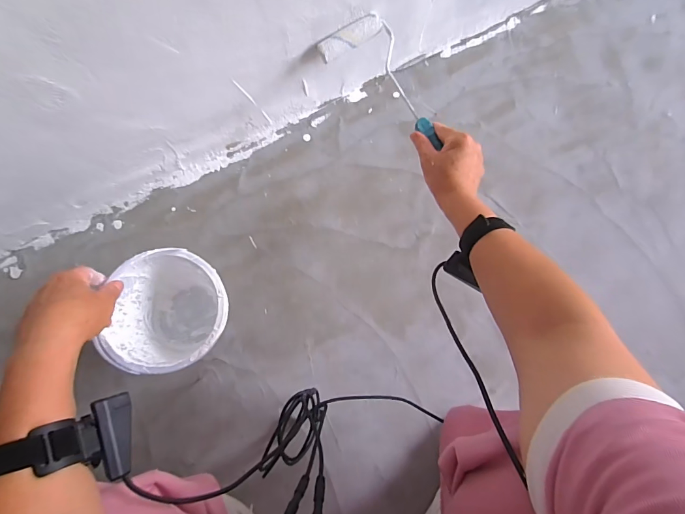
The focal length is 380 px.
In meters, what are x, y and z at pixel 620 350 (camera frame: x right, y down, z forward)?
(0.214, 0.072, 0.290)

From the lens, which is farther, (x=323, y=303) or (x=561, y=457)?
(x=323, y=303)

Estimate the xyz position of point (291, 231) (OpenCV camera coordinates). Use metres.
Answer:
(-0.095, -0.048, 0.700)

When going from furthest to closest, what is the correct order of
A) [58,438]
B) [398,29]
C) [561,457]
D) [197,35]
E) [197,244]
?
1. [197,244]
2. [398,29]
3. [197,35]
4. [58,438]
5. [561,457]

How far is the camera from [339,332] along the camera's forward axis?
26.50 inches

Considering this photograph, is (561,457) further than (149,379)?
No

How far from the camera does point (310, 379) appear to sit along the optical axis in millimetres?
654

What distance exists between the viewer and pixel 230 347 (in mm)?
669

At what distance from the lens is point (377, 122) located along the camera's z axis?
2.374ft

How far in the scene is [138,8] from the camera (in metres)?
0.395

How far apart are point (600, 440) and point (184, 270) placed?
64.0cm

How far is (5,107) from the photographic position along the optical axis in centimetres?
43.2

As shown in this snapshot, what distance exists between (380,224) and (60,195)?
1.758 feet

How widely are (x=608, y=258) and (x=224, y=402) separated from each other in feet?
2.391

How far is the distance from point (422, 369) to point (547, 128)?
511mm

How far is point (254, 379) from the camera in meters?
0.656

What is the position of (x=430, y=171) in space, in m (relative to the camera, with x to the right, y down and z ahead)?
(0.116, -0.114, 0.500)

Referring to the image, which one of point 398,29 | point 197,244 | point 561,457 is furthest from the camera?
point 197,244

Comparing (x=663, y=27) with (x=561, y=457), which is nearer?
(x=561, y=457)

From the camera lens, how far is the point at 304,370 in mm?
657

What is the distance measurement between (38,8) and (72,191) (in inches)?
13.33

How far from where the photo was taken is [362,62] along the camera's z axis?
26.52 inches

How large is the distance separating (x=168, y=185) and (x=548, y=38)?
30.94 inches
